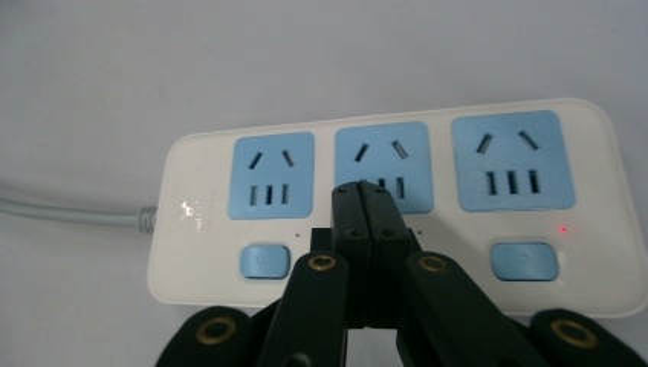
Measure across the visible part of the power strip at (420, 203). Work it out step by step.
True size ≈ 16.4 cm
Edges: (161, 199), (633, 208)
Size in the image = √((633 - 161)² + (208 - 199)²) = 472 px
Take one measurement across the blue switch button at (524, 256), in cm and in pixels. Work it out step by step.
True size ≈ 1.1 cm
Edges: (524, 242), (524, 280)
Size in the image = 280 - 242 = 38 px
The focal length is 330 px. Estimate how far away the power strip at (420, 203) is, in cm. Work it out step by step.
Distance = focal length · true size / size in the image = 330 · 16.4 / 472 = 11.5 cm
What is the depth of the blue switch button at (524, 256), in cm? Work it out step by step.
Distance = focal length · true size / size in the image = 330 · 1.1 / 38 = 9.6 cm
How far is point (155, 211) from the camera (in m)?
0.147
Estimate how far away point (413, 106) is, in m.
0.154
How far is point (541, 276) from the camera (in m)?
0.098
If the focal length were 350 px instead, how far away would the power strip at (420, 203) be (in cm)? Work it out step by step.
Distance = focal length · true size / size in the image = 350 · 16.4 / 472 = 12.2 cm
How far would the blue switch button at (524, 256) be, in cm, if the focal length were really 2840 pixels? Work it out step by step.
Distance = focal length · true size / size in the image = 2840 · 1.1 / 38 = 82.2 cm
